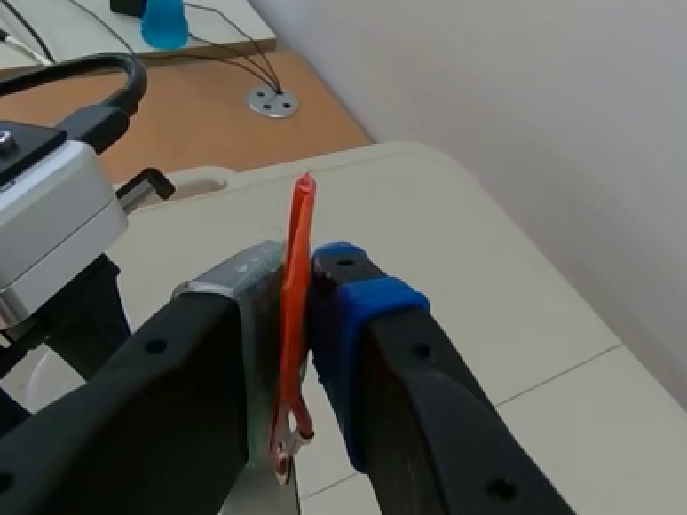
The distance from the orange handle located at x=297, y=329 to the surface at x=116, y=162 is 81.5 centimeters.
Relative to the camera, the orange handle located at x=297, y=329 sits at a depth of 11.7 centimeters.
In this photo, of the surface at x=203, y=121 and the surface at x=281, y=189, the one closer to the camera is the surface at x=281, y=189.
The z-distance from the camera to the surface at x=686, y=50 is 57.6 centimeters.
